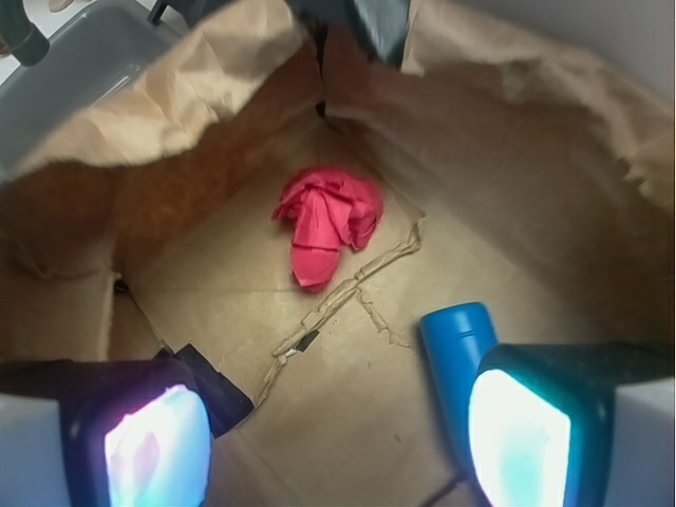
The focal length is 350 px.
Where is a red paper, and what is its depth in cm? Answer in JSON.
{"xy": [334, 206], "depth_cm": 16.6}
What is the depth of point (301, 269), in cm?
17.2
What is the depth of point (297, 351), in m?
0.191
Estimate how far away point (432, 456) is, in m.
0.175
